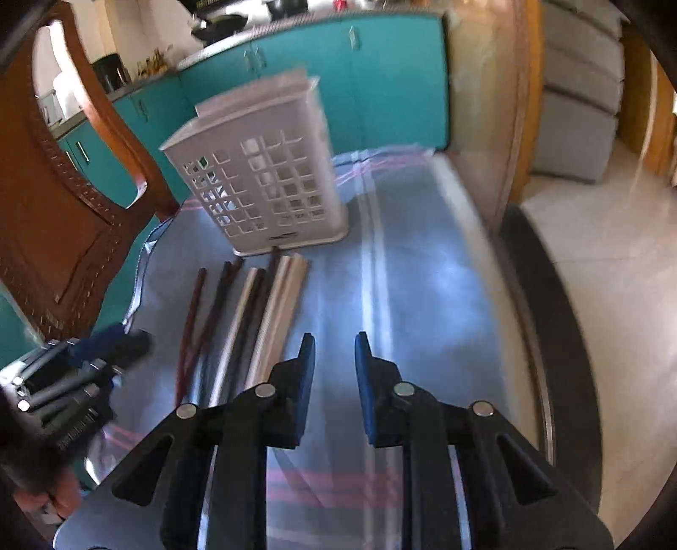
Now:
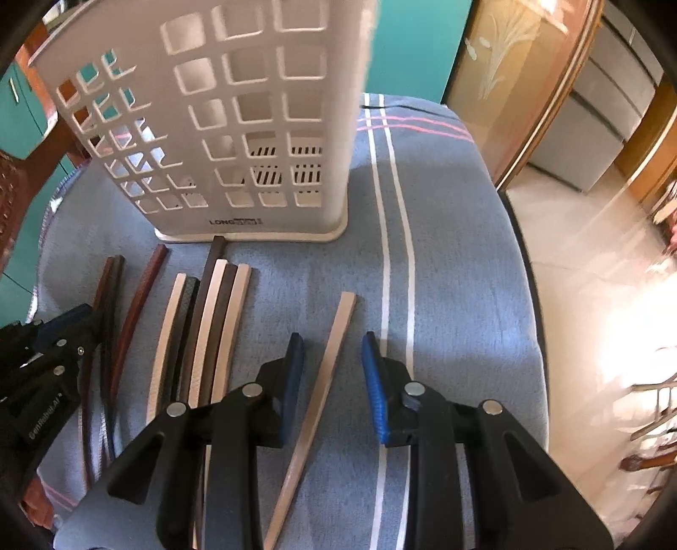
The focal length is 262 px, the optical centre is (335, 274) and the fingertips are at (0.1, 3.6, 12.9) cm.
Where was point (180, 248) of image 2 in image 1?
[251, 259]
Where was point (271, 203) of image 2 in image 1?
[301, 221]
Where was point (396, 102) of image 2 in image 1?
[376, 152]
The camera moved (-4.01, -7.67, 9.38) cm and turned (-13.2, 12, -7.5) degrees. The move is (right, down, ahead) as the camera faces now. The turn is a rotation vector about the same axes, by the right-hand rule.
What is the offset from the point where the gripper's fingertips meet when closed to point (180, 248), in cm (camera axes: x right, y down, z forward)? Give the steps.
Same point in image 1: (251, 259)
Lens distortion: large, but it has little effect on this depth
Corrected for the turn = (251, 259) rotated by (13.2, -12, 7.5) degrees = (186, 175)
Parallax in y = 175 - 248 = -73 px
Pixels from centre = 175 - 274 = -99 px
Depth = (focal length * move down - pixels from centre * move ahead) / parallax = (262 * (-7.67) - (-99) * 9.38) / (-73) = (-2009.54 - (-928.62)) / (-73) = -1080.92 / (-73) = 14.8 cm
Right of the camera ~ -10.1 cm
Down from the camera ~ -1.7 cm
Offset = (right, down, depth) - fingertips = (-10.1, -1.7, 14.8) - (0.1, 3.6, 12.9) = (-10.2, -5.3, 1.9) cm
Would closing now pinch that exact spot? no
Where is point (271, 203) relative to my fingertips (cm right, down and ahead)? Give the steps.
Same point in image 1: (301, 221)
Lens distortion: small
Corrected for the turn = (301, 221) rotated by (13.2, -12, 7.5) degrees = (250, 141)
Parallax in y = 141 - 203 = -62 px
Pixels from centre = 141 - 274 = -133 px
Depth = (focal length * move down - pixels from centre * move ahead) / parallax = (262 * (-7.67) - (-133) * 9.38) / (-62) = (-2009.54 - (-1247.54)) / (-62) = -762 / (-62) = 12.3 cm
Right of the camera ~ -3.1 cm
Down from the camera ~ -3.5 cm
Offset = (right, down, depth) - fingertips = (-3.1, -3.5, 12.3) - (0.1, 3.6, 12.9) = (-3.2, -7.1, -0.6) cm
Would closing now pinch that exact spot? no
